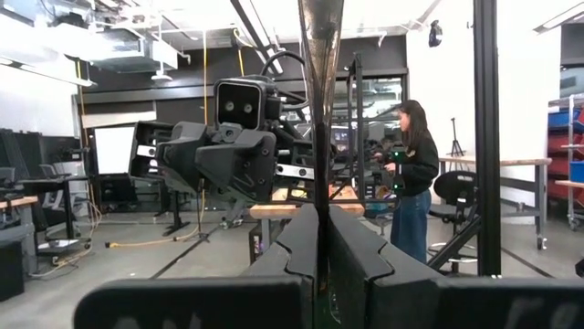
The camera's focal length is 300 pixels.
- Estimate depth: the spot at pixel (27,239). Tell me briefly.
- The depth of the spot at pixel (27,239) is 276 centimeters.
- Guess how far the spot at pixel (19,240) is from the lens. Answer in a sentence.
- The picture puts the spot at pixel (19,240) at a depth of 259 centimeters.
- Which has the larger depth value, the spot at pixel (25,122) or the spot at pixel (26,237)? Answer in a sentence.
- Of the spot at pixel (25,122) and the spot at pixel (26,237), the one farther from the camera is the spot at pixel (25,122).
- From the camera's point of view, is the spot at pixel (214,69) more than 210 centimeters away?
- yes
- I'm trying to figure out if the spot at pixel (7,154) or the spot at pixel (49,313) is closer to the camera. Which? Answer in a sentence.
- The spot at pixel (7,154) and the spot at pixel (49,313) differ in depth, and the closer of them is the spot at pixel (49,313).
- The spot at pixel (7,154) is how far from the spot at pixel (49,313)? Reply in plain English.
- Straight-line distance, the spot at pixel (49,313) to the spot at pixel (7,154): 206 centimeters.
